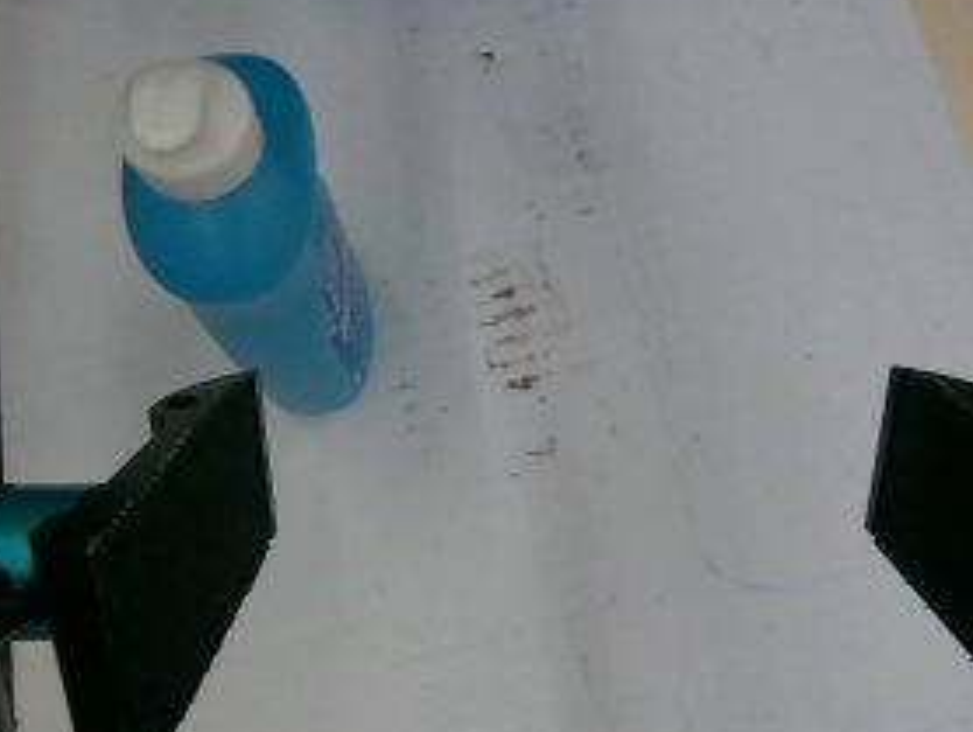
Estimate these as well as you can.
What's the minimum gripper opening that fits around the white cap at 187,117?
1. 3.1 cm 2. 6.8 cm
1.

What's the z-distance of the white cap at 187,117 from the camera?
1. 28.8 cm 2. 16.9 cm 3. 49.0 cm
2.

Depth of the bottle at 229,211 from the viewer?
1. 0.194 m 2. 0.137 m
1.

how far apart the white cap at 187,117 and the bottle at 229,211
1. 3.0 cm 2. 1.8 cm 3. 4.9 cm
1.

